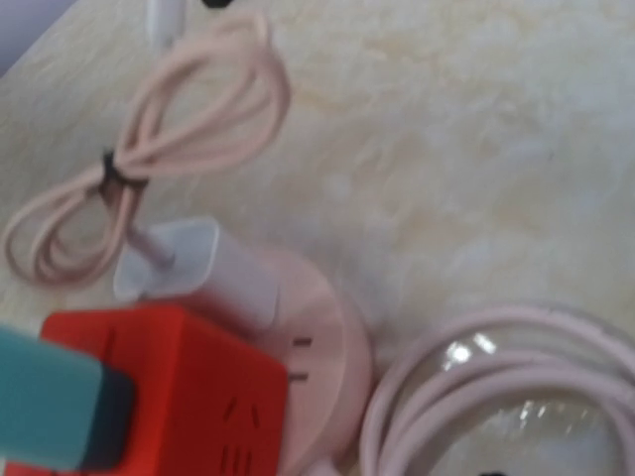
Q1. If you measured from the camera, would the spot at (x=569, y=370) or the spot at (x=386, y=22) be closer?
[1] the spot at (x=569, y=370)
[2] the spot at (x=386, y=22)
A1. [1]

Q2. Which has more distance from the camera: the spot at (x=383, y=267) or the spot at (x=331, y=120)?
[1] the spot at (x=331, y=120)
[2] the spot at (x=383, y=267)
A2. [1]

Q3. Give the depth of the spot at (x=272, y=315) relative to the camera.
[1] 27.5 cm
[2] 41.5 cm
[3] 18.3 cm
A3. [3]

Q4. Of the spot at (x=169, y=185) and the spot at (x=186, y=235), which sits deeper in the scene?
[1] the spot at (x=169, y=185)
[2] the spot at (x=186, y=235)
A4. [1]

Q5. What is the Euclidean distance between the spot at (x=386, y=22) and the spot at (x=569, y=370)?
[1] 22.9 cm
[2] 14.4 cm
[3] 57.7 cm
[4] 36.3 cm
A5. [1]

